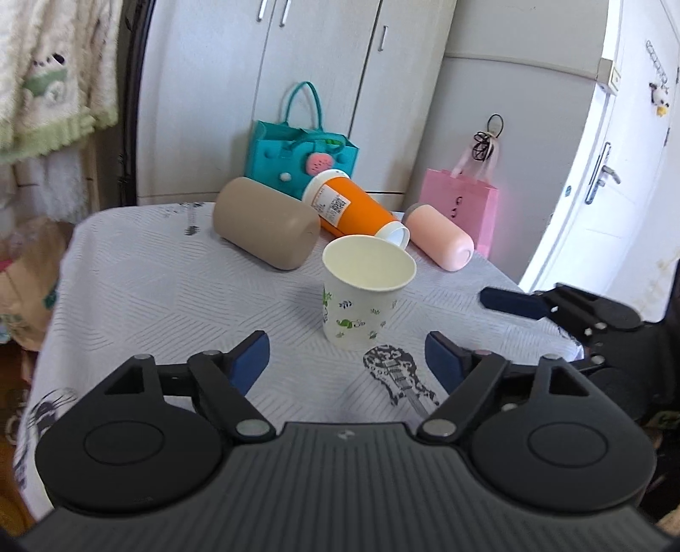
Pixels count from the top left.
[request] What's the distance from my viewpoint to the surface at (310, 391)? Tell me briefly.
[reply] Roughly 21.7cm from the viewpoint.
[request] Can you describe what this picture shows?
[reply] A black gripper faces a cloth-covered table holding an upright paper cup and several cylindrical objects lying on their sides, with bags, white cabinets and a door behind.
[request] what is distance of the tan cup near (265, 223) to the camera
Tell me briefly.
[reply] Estimated at 30.8cm.
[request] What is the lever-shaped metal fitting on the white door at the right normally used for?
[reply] It is a handle used for opening and closing the door.
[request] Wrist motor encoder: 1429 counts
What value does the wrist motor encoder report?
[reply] 1429 counts
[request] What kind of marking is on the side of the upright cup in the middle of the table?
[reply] It has small, mostly green printed pictures scattered around its lower part.
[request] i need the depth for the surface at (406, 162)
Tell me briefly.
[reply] About 124.9cm from the camera.
